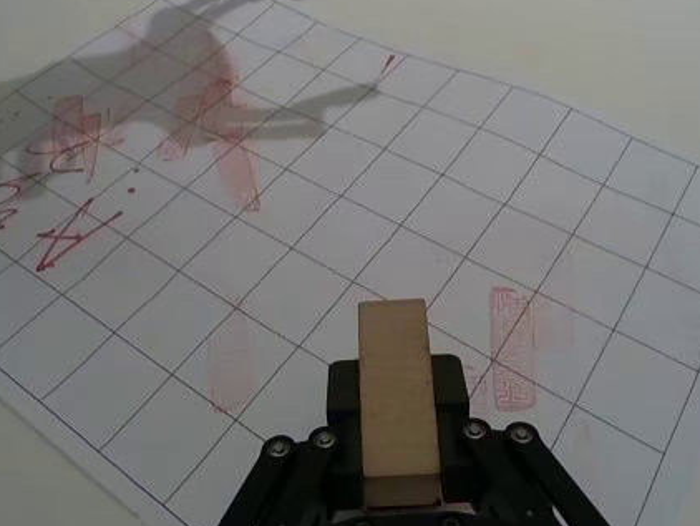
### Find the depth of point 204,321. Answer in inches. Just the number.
8.4

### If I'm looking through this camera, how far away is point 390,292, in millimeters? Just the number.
203

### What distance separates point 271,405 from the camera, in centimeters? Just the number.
19.6

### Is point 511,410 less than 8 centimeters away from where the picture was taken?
no

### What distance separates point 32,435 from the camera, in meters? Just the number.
0.205

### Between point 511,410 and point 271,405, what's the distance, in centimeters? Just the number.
6.9

